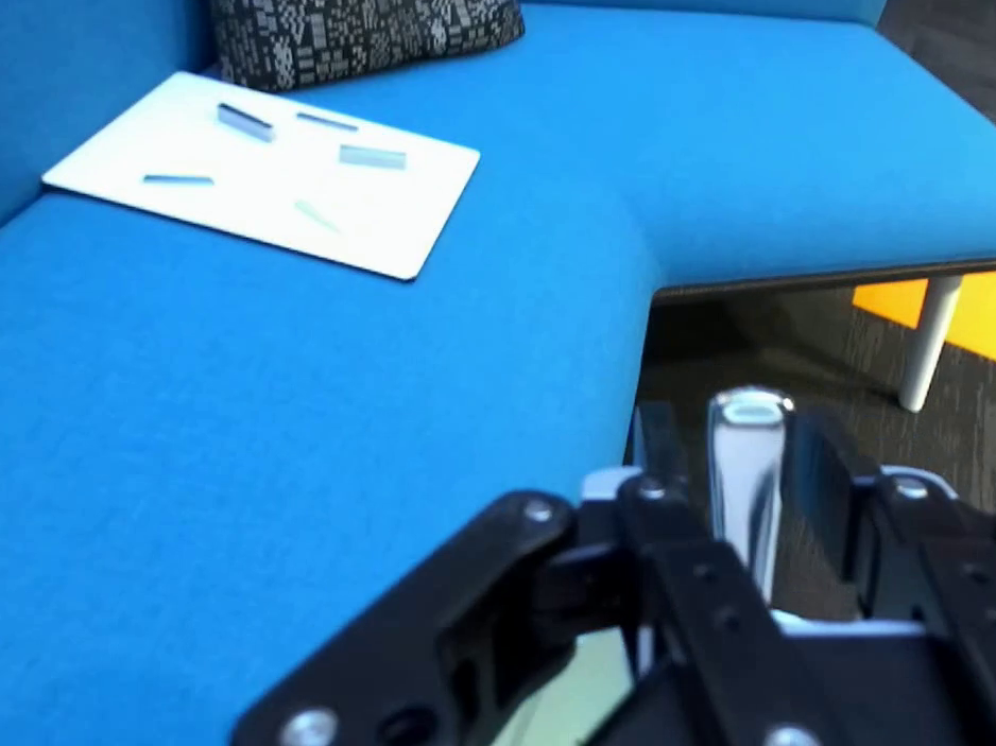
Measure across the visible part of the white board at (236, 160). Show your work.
True size: about 28.7 cm
Edge pixels: (106, 126), (447, 217)
Apparent size = sqrt((447 - 106)^2 + (217 - 126)^2) = 353 px
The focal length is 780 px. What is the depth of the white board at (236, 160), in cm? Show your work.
Distance from the camera = focal length * true size / apparent size = 780 * 28.7 / 353 = 63.4 cm
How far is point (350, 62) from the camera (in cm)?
76.7
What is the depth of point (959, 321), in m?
1.447
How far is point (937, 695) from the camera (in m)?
0.086
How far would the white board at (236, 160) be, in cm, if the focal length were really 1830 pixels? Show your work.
Distance from the camera = focal length * true size / apparent size = 1830 * 28.7 / 353 = 148.8 cm
